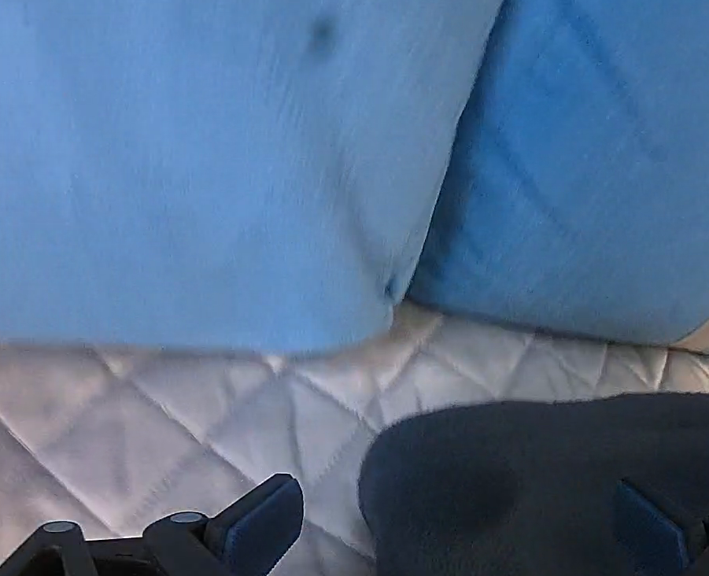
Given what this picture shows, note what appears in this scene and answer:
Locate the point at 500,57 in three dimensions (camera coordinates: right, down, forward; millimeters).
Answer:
(43, -73, 168)

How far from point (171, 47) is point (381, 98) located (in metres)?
0.054

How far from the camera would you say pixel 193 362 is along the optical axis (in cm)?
19.7

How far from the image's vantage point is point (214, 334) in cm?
17.3

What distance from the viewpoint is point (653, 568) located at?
9.5cm

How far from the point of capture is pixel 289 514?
12.3 centimetres

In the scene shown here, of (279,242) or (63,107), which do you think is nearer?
(63,107)

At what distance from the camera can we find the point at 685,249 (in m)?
0.226

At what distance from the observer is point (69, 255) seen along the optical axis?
0.133 meters

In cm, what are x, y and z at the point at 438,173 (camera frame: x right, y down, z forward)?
(2.4, -3.5, 17.1)

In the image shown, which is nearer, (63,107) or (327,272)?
(63,107)

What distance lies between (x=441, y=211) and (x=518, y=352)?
0.299 ft

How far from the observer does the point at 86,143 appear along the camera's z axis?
0.375 ft

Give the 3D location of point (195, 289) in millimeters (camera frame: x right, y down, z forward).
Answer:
(-43, 0, 155)

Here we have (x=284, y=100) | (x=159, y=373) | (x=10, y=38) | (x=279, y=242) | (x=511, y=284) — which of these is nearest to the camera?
(x=10, y=38)

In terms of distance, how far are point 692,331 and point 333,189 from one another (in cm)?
23.5

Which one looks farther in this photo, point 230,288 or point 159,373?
point 159,373

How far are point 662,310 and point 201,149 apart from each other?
229 millimetres

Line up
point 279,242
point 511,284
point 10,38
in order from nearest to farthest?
point 10,38, point 279,242, point 511,284

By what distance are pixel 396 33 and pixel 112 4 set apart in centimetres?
6.6

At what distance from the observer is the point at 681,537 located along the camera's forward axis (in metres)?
0.086

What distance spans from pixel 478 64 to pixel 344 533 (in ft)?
0.507

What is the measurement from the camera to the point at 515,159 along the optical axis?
0.189m
